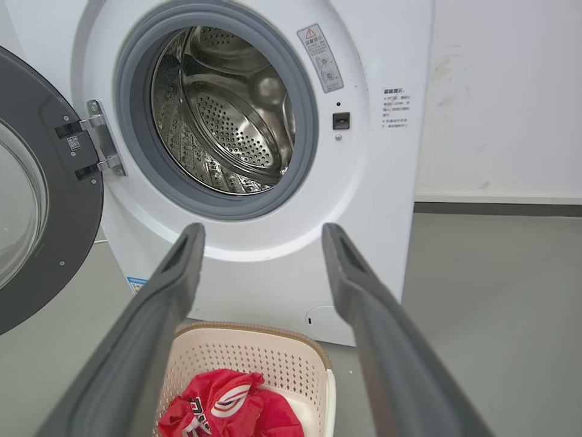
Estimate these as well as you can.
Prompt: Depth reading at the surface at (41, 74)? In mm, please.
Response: 408

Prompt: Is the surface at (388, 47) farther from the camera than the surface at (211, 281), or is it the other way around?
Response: surface at (211, 281)

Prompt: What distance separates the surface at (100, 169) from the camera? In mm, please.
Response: 498

